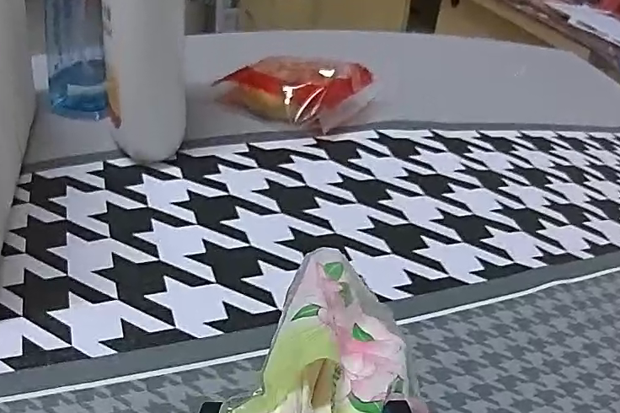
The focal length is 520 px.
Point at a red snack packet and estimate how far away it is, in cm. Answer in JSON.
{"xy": [306, 92], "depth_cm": 25.9}
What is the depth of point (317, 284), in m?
0.124
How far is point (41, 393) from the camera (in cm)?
14.5
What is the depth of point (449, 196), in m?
0.243
